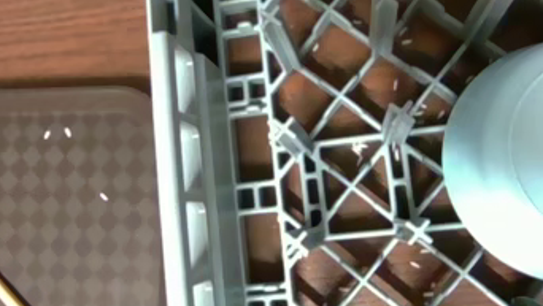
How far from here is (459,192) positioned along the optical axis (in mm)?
245

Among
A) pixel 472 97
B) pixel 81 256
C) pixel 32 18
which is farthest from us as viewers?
pixel 32 18

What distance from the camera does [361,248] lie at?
0.304 metres

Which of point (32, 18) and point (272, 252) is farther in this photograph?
point (32, 18)

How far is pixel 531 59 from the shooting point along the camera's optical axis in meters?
0.222

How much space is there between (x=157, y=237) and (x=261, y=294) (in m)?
0.079

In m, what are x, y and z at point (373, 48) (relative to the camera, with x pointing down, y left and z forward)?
(-0.059, -0.058, 0.294)

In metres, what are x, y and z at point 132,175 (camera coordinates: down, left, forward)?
(0.015, 0.093, 0.340)

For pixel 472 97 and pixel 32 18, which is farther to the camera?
pixel 32 18

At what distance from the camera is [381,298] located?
0.285 meters

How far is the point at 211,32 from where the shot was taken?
1.060 feet

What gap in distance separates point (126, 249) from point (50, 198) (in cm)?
6.7

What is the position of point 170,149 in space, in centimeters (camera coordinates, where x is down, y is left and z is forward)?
(-0.1, 4.7, 23.7)

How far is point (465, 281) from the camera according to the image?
0.294 metres

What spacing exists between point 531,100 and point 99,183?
26.1 cm

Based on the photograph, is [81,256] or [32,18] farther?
[32,18]

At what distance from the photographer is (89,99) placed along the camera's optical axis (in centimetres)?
35.2

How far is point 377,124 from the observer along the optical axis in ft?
0.992

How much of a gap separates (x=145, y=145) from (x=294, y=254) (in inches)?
4.85

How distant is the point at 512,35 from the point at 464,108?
0.083 meters

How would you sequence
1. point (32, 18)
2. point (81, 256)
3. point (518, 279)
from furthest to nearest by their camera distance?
point (32, 18) > point (81, 256) > point (518, 279)

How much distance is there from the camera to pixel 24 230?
0.349 metres

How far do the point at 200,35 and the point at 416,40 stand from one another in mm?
130
